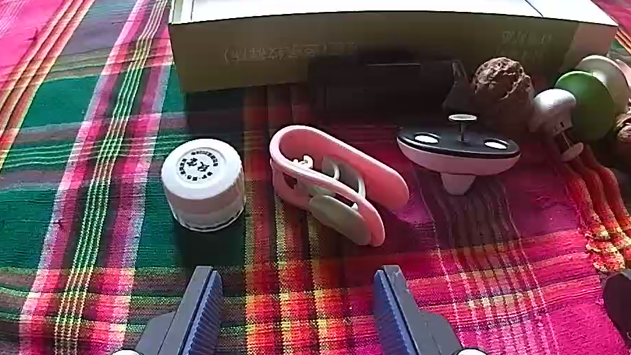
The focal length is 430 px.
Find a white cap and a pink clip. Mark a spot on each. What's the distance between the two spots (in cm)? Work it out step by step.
White cap: at (201, 173), depth ≈ 13.5 cm
Pink clip: at (322, 173), depth ≈ 14.4 cm
Offset across the image ≈ 3.9 cm
Depth offset = 14.4 - 13.5 = 0.9 cm
Distance = sqrt(offset across the image^2 + depth offset^2) = sqrt(3.9^2 + 0.9^2) = 4.0 cm
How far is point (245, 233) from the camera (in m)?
0.141
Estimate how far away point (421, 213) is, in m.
0.144
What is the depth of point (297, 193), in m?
0.143
